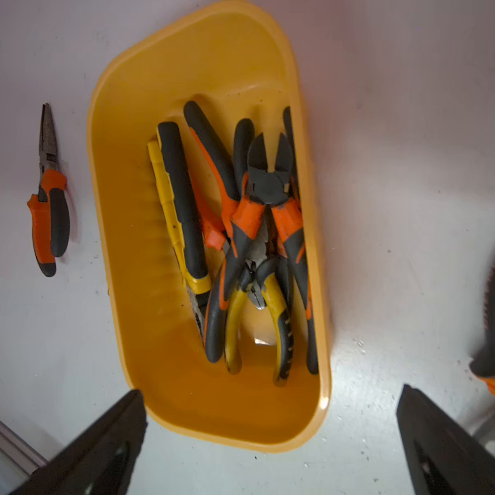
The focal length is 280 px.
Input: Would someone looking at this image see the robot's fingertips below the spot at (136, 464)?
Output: No.
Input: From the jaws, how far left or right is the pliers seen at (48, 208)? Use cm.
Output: Something like 27.6 centimetres left.
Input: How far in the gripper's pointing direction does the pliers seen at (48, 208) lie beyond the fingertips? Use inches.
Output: Estimated 9.8 inches.
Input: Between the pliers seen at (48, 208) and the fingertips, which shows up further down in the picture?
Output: In the picture, the fingertips appear further down.
